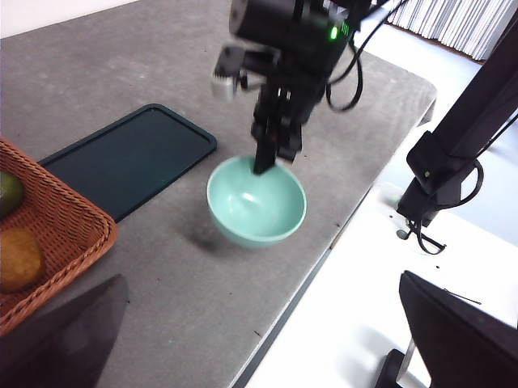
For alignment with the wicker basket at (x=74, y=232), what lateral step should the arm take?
238 mm left to line up with the wicker basket at (x=74, y=232).
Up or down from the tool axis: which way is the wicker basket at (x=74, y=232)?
In the gripper frame, the vertical direction toward the wicker basket at (x=74, y=232) is down.
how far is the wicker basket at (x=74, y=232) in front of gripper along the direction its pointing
That'd be 310 mm.
